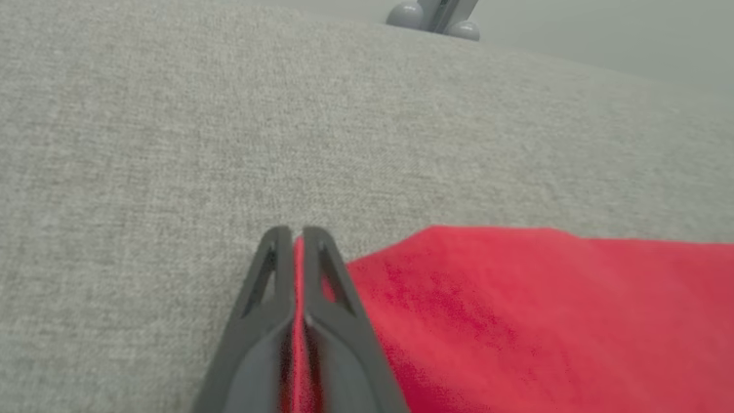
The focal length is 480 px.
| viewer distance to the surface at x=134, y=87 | 5.6 inches |
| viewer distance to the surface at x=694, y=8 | 23.6 inches |
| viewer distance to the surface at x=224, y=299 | 4.1 inches |
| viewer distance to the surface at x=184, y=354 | 3.6 inches |
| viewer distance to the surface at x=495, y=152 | 7.1 inches |
